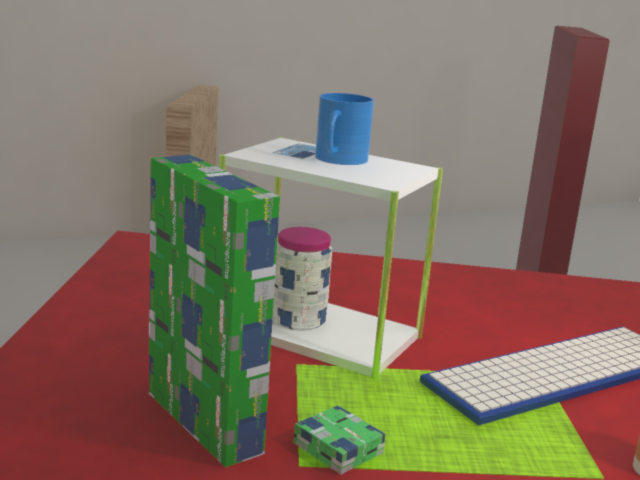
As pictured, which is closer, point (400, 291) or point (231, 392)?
point (231, 392)

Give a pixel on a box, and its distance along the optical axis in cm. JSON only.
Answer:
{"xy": [212, 303], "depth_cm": 96.8}

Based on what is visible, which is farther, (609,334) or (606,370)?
(609,334)

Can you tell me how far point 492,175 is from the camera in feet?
14.351

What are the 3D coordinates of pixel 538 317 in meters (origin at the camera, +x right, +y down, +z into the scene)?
(0.384, 0.136, 1.493)

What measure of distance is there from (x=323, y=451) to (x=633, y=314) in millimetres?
776

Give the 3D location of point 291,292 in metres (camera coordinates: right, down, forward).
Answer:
(-0.044, 0.081, 1.309)

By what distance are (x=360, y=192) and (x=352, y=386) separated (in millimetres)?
276

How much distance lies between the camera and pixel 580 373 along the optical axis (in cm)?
126.1

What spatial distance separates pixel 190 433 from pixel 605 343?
697 millimetres

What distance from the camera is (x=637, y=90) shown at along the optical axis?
457.6 centimetres

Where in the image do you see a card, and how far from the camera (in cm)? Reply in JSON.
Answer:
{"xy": [297, 151], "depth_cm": 131.8}

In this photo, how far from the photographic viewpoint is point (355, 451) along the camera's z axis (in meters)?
1.010

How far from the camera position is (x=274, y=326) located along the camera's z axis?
1.342 metres

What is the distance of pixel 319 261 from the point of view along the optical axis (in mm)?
1299

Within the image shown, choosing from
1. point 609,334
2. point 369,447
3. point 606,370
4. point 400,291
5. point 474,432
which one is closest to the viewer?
point 369,447

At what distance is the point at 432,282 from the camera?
161.4cm

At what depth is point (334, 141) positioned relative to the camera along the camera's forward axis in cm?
125.2

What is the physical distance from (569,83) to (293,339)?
120.5 cm
